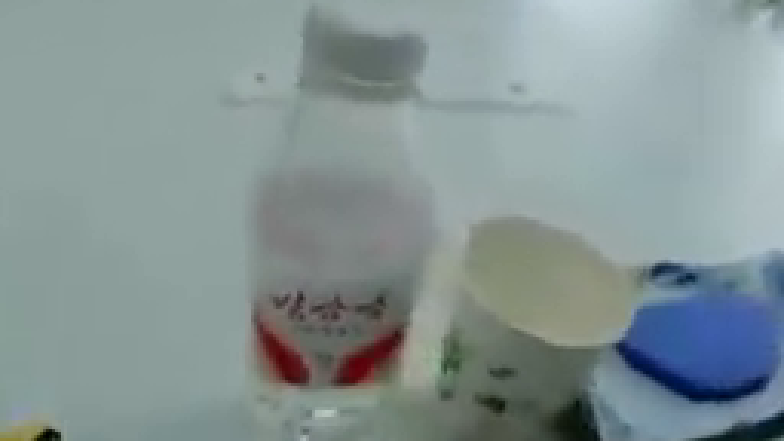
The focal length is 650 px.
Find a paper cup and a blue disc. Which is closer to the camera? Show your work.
Paper cup: at (543, 304), depth ≈ 22.8 cm
Blue disc: at (712, 350), depth ≈ 31.3 cm
Compare the depths: 22.8 < 31.3
Closer: paper cup
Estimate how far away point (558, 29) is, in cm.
80.4
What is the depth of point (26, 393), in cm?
23.0
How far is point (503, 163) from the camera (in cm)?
47.7
